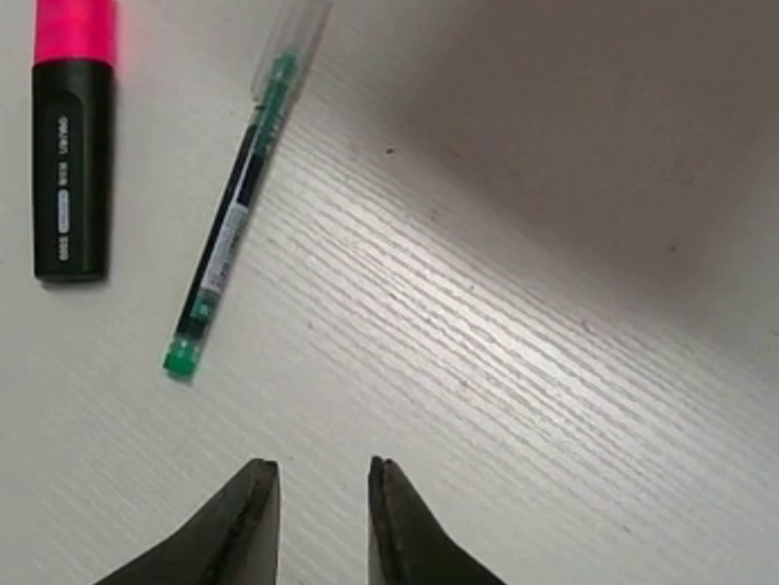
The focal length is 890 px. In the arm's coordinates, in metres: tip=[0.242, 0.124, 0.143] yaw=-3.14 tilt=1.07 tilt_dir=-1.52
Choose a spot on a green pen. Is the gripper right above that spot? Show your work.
Green pen: pixel (305, 5)
Going straight down, the gripper lands at: (372, 510)
Gap right in the picture ≈ -0.024 m
Gap up in the picture ≈ 0.172 m
Picture right, in the arm's axes = (cos(yaw), sin(yaw)) = (cos(-3.14), sin(-3.14)) = (-1.000, -0.002)
Picture up, in the arm's axes = (-sin(yaw), cos(yaw)) = (0.002, -1.000)
Move = gap right × picture right + gap up × picture up = -0.024 × (-1.000, -0.002) + 0.172 × (0.002, -1.000) = (0.024, -0.172) m
Target = tip + move = (0.242, 0.124) + (0.024, -0.172) = (0.266, -0.048) m
Length of the move = √(0.024² + (-0.172)²) = 0.174 m
Lined up (within 0.02 m)? 0.174 ≥ 0.02, so no
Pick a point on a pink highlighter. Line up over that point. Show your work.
Pink highlighter: pixel (75, 41)
Going straight down, the gripper lands at: (372, 510)
Gap right in the picture ≈ -0.099 m
Gap up in the picture ≈ 0.153 m
Picture right, in the arm's axes = (cos(yaw), sin(yaw)) = (cos(-3.14), sin(-3.14)) = (-1.000, -0.002)
Picture up, in the arm's axes = (-sin(yaw), cos(yaw)) = (0.002, -1.000)
Move = gap right × picture right + gap up × picture up = -0.099 × (-1.000, -0.002) + 0.153 × (0.002, -1.000) = (0.099, -0.153) m
Target = tip + move = (0.242, 0.124) + (0.099, -0.153) = (0.341, -0.029) m
Length of the move = √(0.099² + (-0.153)²) = 0.182 m
Lined up to begin with (within 0.02 m)? 0.182 ≥ 0.02, so no
